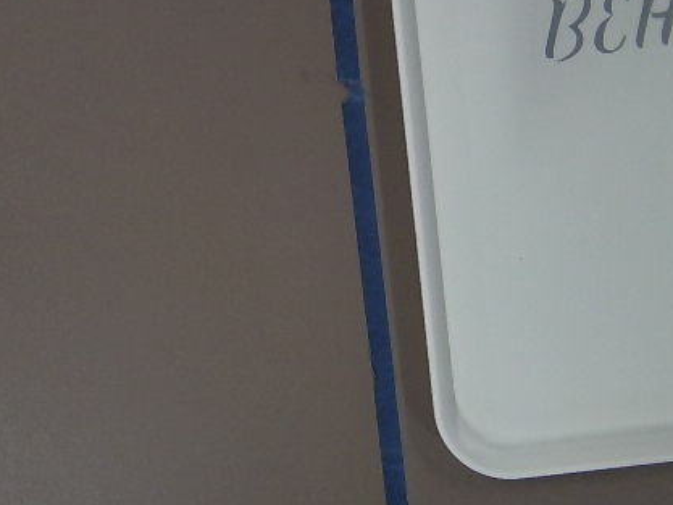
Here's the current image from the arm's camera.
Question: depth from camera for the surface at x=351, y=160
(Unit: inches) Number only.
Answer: 13.1

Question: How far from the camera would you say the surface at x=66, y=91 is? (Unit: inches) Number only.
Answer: 12.7

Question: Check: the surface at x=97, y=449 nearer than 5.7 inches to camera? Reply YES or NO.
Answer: NO

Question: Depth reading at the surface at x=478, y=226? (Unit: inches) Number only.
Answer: 13.2

